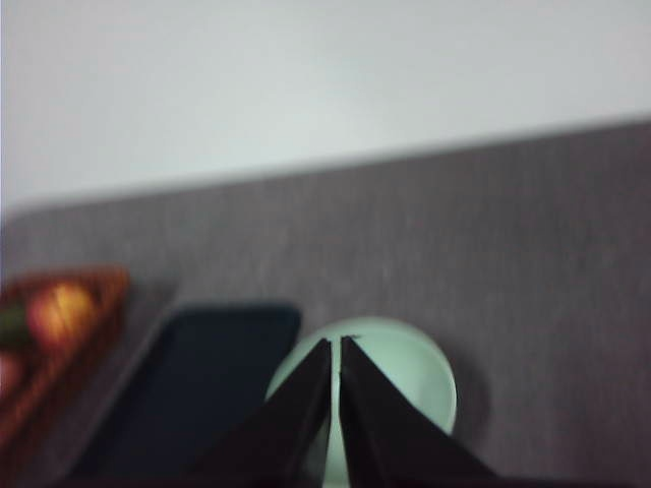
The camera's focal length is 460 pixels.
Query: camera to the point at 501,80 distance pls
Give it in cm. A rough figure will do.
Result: 62
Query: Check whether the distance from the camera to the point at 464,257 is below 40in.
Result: yes
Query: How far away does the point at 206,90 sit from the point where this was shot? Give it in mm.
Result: 722
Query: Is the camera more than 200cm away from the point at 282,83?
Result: no
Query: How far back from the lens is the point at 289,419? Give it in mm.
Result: 82
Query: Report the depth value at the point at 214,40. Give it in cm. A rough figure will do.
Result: 67
